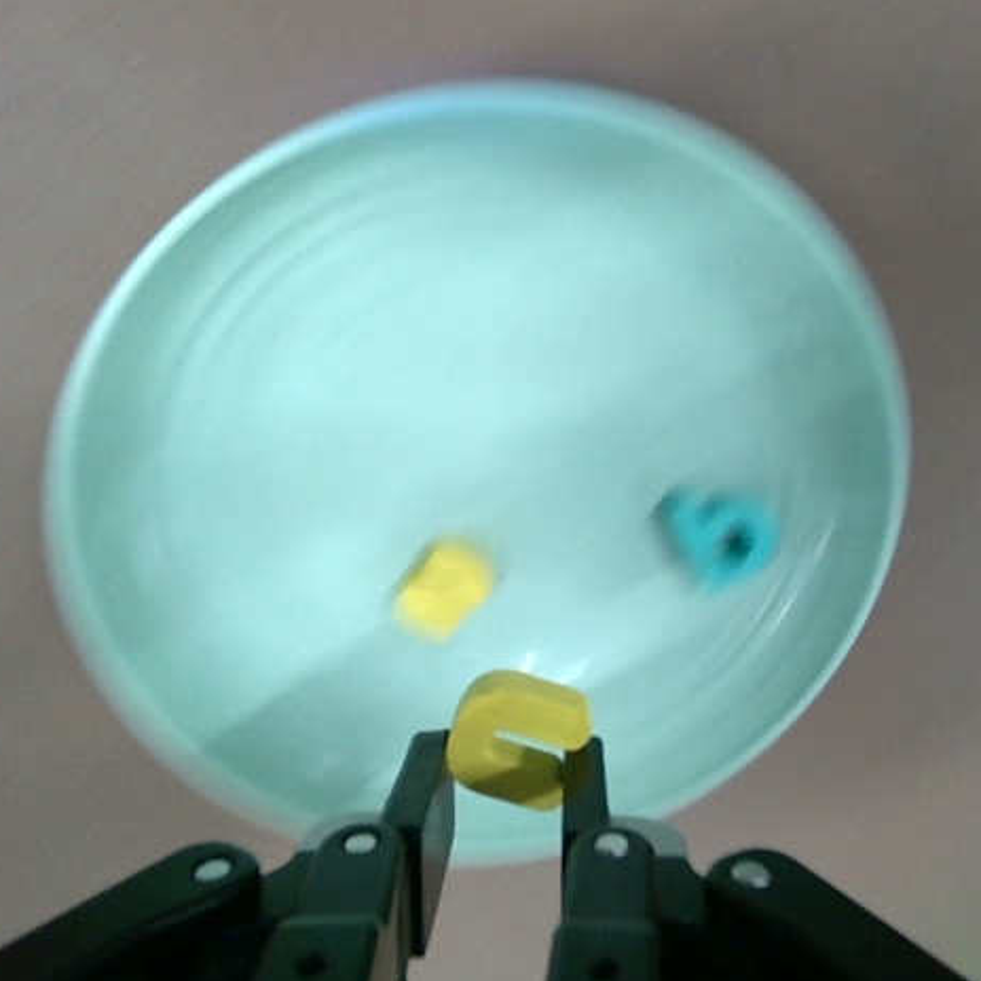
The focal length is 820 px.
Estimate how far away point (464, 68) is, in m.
0.175
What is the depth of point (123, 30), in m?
0.162
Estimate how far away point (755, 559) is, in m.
0.223
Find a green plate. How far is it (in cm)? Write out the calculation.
Pixel: (476, 337)
Endpoints: (46, 472), (908, 436)
Span in pixels = sqrt((908 - 46)**2 + (472 - 436)**2) = 863 px
Physical span ~ 19.4 cm
Distance from the camera = focal length * physical span / span in pixels = 820 * 19.4 / 863 = 18.4 cm
